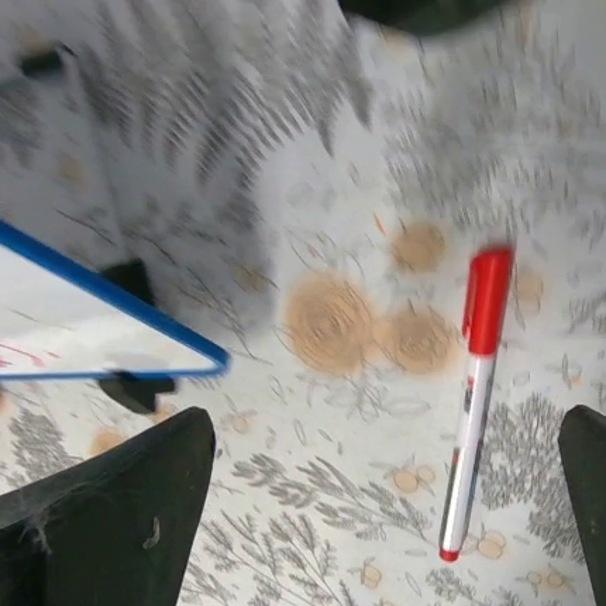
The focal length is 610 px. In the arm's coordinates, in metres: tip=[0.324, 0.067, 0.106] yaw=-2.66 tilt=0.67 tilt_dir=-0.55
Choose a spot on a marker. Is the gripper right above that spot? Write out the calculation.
Marker: at (489, 281)
Where the gripper would land: (483, 319)
Offset right in the image: about 0.001 m
Offset up in the image: about 0.015 m
Image right, in the arm's axes = (cos(yaw), sin(yaw)) = (cos(-2.66), sin(-2.66)) = (-0.886, -0.463)
Image up, in the arm's axes = (-sin(yaw), cos(yaw)) = (0.463, -0.886)
Move = offset right * image right + offset up * image up = 0.001 * (-0.886, -0.463) + 0.015 * (0.463, -0.886) = (0.006, -0.014) m
New position = tip + move = (0.324, 0.067) + (0.006, -0.014) = (0.330, 0.053) m
Distance to move = sqrt(0.006^2 + (-0.014)^2) = 0.015 m
Lined up (within 0.02 m)? 0.015 < 0.02, so yes
